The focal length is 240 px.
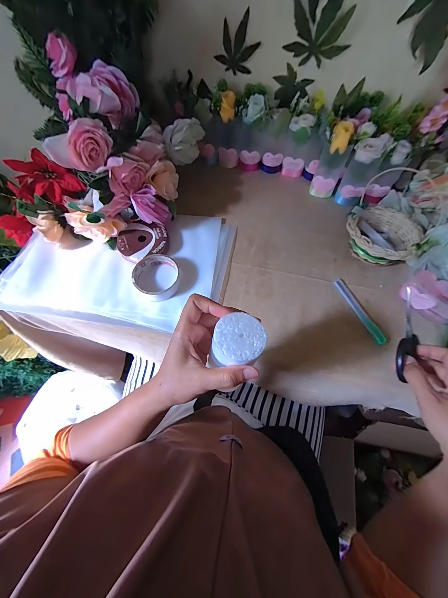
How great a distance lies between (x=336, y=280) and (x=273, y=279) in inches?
4.60

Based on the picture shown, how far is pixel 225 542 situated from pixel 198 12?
734 millimetres

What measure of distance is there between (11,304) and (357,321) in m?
0.59

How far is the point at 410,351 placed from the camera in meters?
0.30

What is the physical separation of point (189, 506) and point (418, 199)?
60.9 cm

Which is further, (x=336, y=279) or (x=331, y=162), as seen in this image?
(x=331, y=162)

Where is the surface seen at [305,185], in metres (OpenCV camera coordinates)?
(0.191, -0.265, 0.567)

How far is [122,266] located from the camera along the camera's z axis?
44.5cm

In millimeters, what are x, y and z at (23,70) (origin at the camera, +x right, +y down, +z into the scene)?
(-445, -506, 536)

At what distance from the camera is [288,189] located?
0.56 meters

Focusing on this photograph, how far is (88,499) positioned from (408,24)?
741 millimetres

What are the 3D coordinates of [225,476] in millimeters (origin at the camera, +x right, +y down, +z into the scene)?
(2, 191, 260)

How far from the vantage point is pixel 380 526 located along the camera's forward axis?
29.6cm

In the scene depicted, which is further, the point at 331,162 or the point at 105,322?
the point at 331,162

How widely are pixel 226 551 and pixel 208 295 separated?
310 millimetres

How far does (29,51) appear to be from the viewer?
49.8 cm

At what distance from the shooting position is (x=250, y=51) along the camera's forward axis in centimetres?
44.6

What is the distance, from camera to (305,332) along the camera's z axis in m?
0.40

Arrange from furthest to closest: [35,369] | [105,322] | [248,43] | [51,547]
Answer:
[35,369]
[248,43]
[105,322]
[51,547]

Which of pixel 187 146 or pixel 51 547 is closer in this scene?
pixel 51 547

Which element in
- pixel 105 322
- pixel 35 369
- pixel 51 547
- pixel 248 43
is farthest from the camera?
pixel 35 369

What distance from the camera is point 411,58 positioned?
0.41m

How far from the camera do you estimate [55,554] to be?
158 mm
